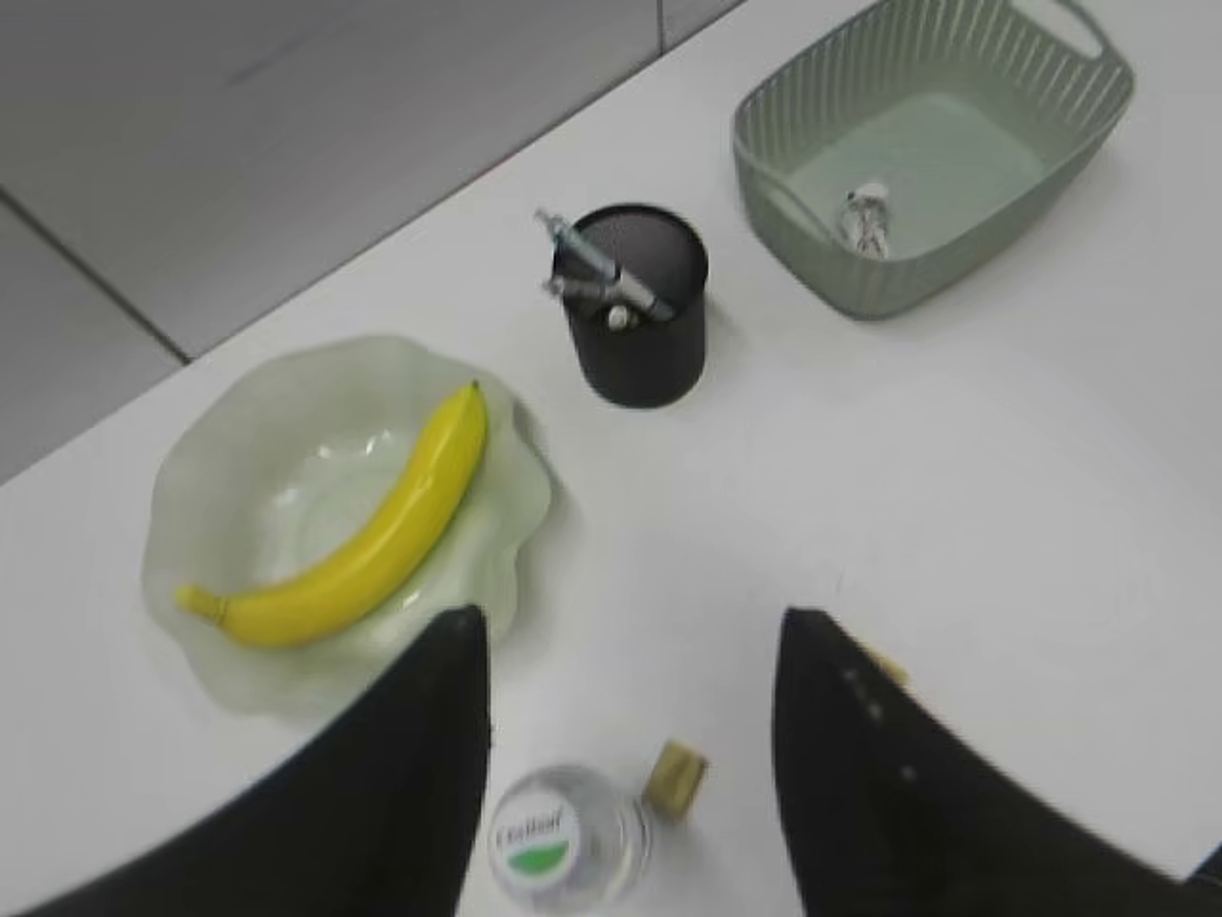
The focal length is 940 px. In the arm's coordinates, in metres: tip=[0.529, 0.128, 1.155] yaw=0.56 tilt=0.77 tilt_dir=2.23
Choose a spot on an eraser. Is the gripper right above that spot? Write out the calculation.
Eraser: at (671, 772)
Spot straight below the gripper: (689, 788)
Error right in the image ≈ -0.009 m
Error up in the image ≈ 0.007 m
Image right, in the arm's axes = (cos(yaw), sin(yaw)) = (cos(0.56), sin(0.56)) = (0.847, 0.531)
Image up, in the arm's axes = (-sin(yaw), cos(yaw)) = (-0.531, 0.847)
Move = error right · image right + error up · image up = -0.009 · (0.847, 0.531) + 0.007 · (-0.531, 0.847) = (-0.011, 0.001) m
Goal = tip + move = (0.529, 0.128) + (-0.011, 0.001) = (0.518, 0.129) m
Length of the move = √((-0.011)² + 0.001²) = 0.011 m
Lined up (within 0.02 m)? 0.011 < 0.02, so yes
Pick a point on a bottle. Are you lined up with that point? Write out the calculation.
Bottle: at (547, 841)
Spot straight below the gripper: (689, 788)
Error right in the image ≈ -0.044 m
Error up in the image ≈ -0.021 m
Image right, in the arm's axes = (cos(yaw), sin(yaw)) = (cos(0.56), sin(0.56)) = (0.847, 0.531)
Image up, in the arm's axes = (-sin(yaw), cos(yaw)) = (-0.531, 0.847)
Move = error right · image right + error up · image up = -0.044 · (0.847, 0.531) + (-0.021) · (-0.531, 0.847) = (-0.026, -0.041) m
Goal = tip + move = (0.529, 0.128) + (-0.026, -0.041) = (0.503, 0.087) m
Length of the move = √((-0.026)² + (-0.041)²) = 0.049 m
Lined up (within 0.02 m)? 0.049 ≥ 0.02, so no
